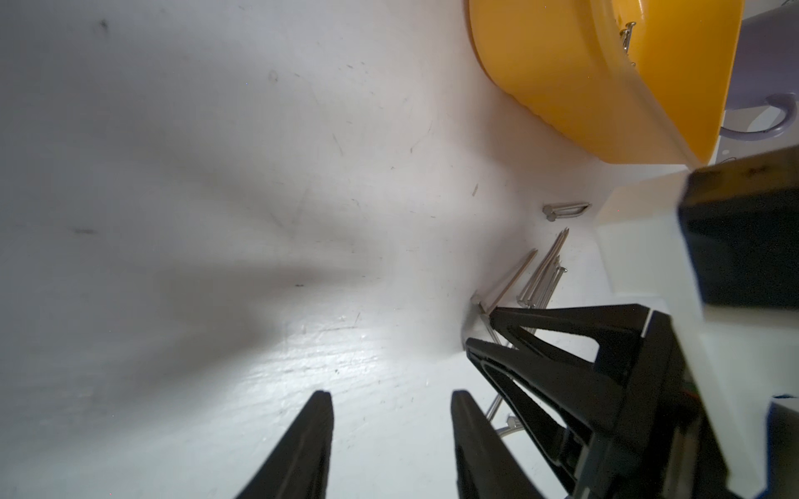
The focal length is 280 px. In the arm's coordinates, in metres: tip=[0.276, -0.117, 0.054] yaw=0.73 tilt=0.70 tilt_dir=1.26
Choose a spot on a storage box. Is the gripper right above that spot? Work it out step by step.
Storage box: pixel (561, 85)
Spot straight below the gripper: (341, 349)
Gap right in the picture ≈ 0.101 m
Gap up in the picture ≈ 0.115 m
Picture right, in the arm's axes = (cos(yaw), sin(yaw)) = (cos(0.73), sin(0.73)) = (0.745, 0.667)
Picture up, in the arm's axes = (-sin(yaw), cos(yaw)) = (-0.667, 0.745)
Move = gap right × picture right + gap up × picture up = 0.101 × (0.745, 0.667) + 0.115 × (-0.667, 0.745) = (-0.001, 0.153) m
Target = tip + move = (0.276, -0.117) + (-0.001, 0.153) = (0.275, 0.036) m
Length of the move = √((-0.001)² + 0.153²) = 0.153 m
Lined up (within 0.02 m)? 0.153 ≥ 0.02, so no
